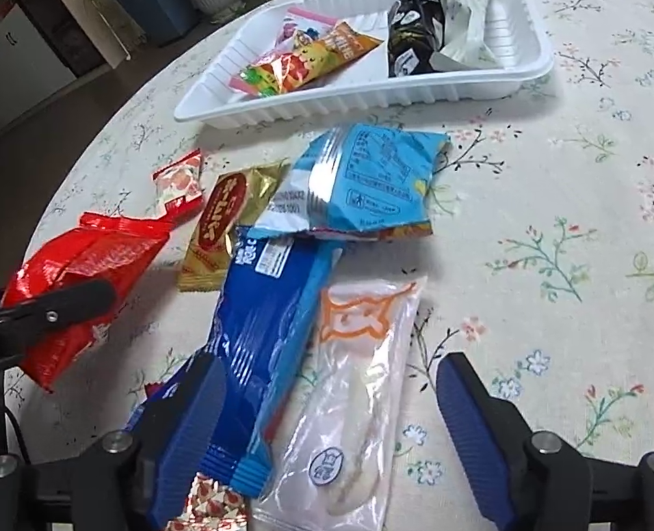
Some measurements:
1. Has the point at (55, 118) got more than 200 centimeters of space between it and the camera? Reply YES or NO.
YES
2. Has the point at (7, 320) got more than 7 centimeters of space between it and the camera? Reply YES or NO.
YES
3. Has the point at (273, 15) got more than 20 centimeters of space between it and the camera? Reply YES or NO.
YES
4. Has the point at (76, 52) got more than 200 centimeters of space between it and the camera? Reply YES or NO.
YES
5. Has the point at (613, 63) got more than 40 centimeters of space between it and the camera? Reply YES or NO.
NO
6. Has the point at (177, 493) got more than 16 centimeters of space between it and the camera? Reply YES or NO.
NO
